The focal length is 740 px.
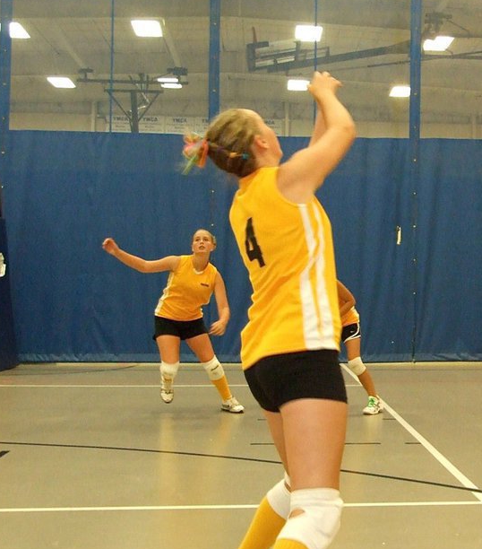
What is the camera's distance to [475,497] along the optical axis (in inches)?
169

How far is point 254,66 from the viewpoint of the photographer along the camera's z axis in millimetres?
11063

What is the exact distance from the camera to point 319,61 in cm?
1114

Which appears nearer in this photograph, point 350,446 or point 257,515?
point 257,515

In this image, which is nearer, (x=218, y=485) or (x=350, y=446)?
(x=218, y=485)

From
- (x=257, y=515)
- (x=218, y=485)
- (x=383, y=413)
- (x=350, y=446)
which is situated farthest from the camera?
(x=383, y=413)

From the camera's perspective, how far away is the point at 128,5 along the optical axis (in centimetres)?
1105

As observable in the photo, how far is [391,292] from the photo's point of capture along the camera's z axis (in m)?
10.8

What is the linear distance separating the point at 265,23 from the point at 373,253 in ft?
12.6

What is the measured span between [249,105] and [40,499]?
25.7ft

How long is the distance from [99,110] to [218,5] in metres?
2.42

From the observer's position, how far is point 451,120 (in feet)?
36.5

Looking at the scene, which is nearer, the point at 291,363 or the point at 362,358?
the point at 291,363

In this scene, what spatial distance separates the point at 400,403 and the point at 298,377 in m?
5.71

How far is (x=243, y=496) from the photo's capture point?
4306mm

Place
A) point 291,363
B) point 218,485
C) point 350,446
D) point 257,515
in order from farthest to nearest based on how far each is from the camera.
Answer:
point 350,446, point 218,485, point 257,515, point 291,363

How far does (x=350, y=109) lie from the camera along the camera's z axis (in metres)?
11.2

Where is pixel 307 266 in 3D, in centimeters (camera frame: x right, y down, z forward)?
(20, -2, 222)

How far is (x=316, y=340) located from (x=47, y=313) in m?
8.89

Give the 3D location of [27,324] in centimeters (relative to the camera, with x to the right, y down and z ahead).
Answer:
(-307, 71, 1052)

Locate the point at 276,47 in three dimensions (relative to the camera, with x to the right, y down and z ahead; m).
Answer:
(0.54, -3.46, 11.13)

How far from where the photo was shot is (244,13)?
11.1m

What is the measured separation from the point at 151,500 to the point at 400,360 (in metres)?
7.18
